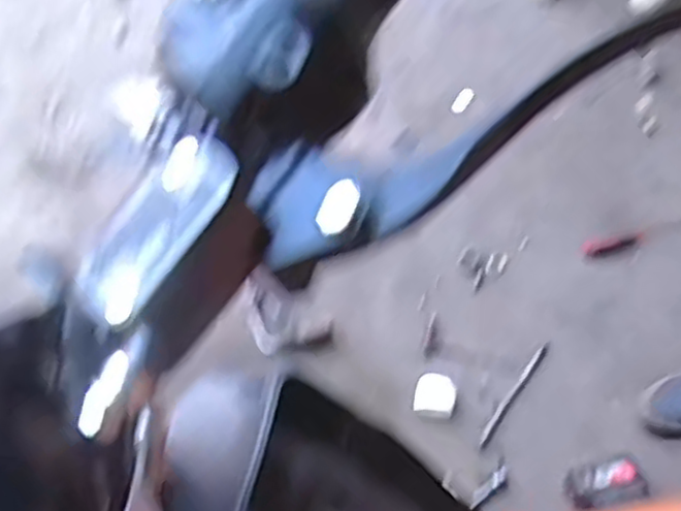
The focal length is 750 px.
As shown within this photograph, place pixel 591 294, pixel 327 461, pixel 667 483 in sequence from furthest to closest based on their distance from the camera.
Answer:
1. pixel 591 294
2. pixel 667 483
3. pixel 327 461

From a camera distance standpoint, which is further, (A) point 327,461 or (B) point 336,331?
(B) point 336,331

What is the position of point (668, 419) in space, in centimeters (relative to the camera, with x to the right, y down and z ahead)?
(54.8, 27.5, 123.5)

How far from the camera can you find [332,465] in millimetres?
453

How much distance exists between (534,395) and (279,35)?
1182 mm

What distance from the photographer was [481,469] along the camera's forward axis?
124.9 centimetres

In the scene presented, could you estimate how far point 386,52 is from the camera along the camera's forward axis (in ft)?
5.525

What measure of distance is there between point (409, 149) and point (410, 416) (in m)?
0.620

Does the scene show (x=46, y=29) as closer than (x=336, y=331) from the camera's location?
No

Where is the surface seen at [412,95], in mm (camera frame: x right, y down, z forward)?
(160, -352, 1689)

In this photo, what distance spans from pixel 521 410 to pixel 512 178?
47.4 centimetres

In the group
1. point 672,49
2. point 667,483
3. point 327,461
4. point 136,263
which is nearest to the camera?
point 136,263

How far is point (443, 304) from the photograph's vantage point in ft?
4.561

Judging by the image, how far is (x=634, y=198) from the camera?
1512 mm

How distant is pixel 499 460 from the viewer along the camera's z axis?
1.251m

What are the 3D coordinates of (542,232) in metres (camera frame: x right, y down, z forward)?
(0.398, -0.043, 1.480)

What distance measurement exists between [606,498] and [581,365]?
10.98 inches

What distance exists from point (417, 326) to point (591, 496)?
412mm

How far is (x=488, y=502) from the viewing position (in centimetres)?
120.8

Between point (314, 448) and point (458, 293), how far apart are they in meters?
0.995

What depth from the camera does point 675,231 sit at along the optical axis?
140.3cm

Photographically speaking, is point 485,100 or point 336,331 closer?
point 336,331

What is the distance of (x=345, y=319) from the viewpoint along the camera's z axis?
133.2cm
